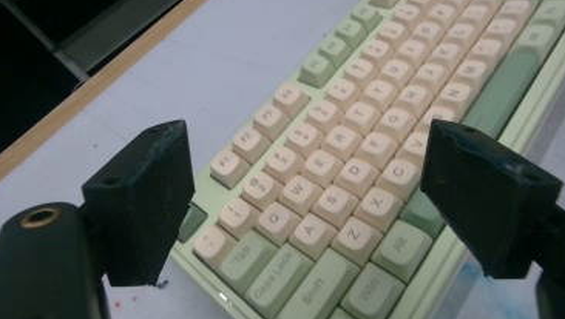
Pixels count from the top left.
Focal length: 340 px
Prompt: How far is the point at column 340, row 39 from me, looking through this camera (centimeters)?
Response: 22.1 cm.

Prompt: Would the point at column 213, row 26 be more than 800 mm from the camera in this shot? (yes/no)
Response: No.

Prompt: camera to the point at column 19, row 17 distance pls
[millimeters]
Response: 1258 mm.

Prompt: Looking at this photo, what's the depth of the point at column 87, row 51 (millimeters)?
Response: 1452 mm.

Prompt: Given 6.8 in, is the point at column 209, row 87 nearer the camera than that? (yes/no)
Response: No.

